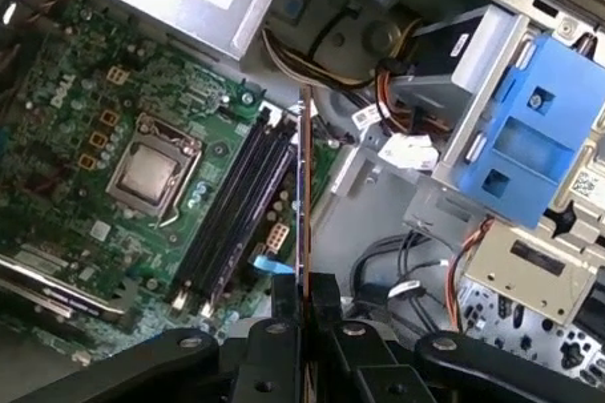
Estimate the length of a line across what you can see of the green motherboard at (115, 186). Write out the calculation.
Actual size: about 24.2 cm
Opposite edges: (35, 336), (187, 55)
Size in the image = sqrt((187 - 35)^2 + (336 - 55)^2) = 319 px
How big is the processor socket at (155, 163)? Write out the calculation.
Actual size: about 6.7 cm
Opposite edges: (133, 209), (173, 128)
Size in the image = sqrt((173 - 133)^2 + (209 - 128)^2) = 90 px
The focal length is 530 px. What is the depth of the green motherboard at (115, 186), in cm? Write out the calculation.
Distance from the camera = focal length * actual size / size in the image = 530 * 24.2 / 319 = 40.2 cm
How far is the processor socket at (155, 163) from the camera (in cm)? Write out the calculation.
Distance from the camera = focal length * actual size / size in the image = 530 * 6.7 / 90 = 39.5 cm
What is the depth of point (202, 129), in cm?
38.9
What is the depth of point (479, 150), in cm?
24.5
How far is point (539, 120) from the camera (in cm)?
24.0
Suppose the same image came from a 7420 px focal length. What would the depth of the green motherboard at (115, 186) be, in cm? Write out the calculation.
Distance from the camera = focal length * actual size / size in the image = 7420 * 24.2 / 319 = 562.9 cm
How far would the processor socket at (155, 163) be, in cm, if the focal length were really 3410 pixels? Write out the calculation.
Distance from the camera = focal length * actual size / size in the image = 3410 * 6.7 / 90 = 253.9 cm
